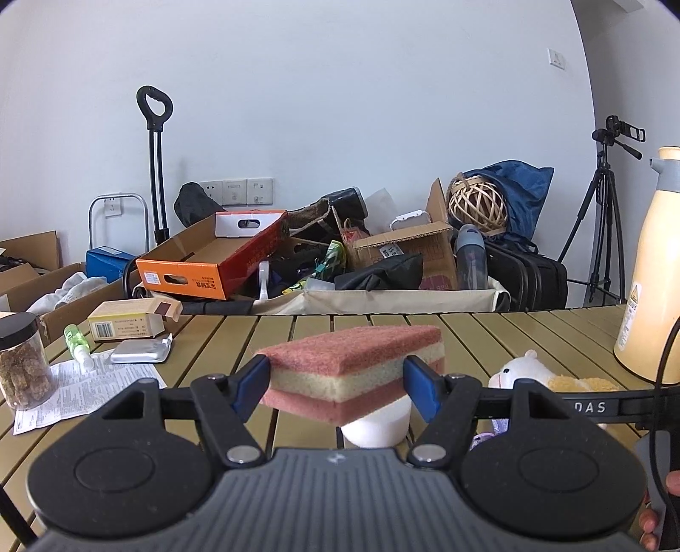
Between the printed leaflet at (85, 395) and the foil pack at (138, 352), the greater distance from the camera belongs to the foil pack.
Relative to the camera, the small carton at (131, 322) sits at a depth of 39.9 cm.
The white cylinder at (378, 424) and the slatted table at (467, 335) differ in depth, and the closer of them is the white cylinder.
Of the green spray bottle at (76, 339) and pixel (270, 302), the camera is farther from pixel (270, 302).
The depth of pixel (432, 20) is 84.9 cm.
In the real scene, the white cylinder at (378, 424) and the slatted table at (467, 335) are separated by 27.2 cm, point to point.
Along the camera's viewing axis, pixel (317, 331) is 46.9 cm out.
